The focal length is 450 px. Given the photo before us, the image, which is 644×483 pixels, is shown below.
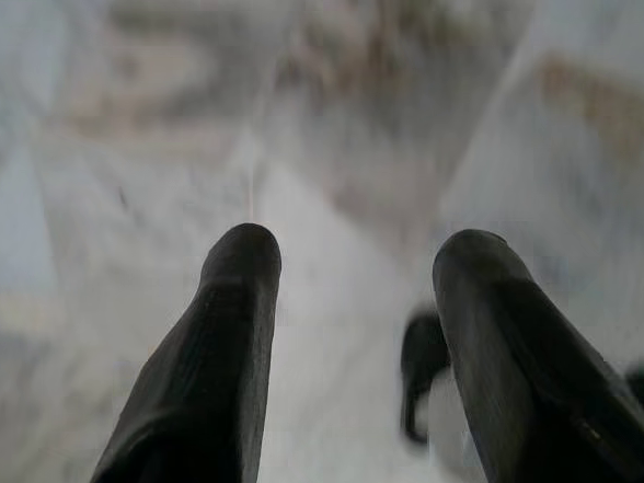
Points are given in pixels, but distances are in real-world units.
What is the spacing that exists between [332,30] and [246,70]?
5.73 inches

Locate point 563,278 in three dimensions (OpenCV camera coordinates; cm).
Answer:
(33.9, 5.2, 61.7)

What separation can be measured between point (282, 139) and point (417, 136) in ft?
0.666

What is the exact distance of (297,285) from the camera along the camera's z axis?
65.9cm

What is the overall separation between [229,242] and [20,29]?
40.11 inches

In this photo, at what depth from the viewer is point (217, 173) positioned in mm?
685

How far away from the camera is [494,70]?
64.6cm

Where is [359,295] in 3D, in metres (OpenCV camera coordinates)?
(0.055, 0.078, 0.647)

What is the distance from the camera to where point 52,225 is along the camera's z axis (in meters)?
0.733

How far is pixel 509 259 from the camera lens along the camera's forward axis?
87 mm

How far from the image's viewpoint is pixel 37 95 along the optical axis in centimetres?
80.2

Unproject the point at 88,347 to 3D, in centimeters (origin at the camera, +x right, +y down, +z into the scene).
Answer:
(-37.3, 17.0, 70.9)

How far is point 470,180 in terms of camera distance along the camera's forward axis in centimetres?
63.8

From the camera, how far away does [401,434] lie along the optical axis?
63.0 centimetres

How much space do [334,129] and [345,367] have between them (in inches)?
13.81

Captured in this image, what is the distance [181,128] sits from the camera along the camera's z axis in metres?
0.699

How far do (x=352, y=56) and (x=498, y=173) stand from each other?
0.280 metres

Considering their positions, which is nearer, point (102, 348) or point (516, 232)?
point (516, 232)

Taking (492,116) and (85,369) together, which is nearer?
(492,116)

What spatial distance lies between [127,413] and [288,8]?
737 mm
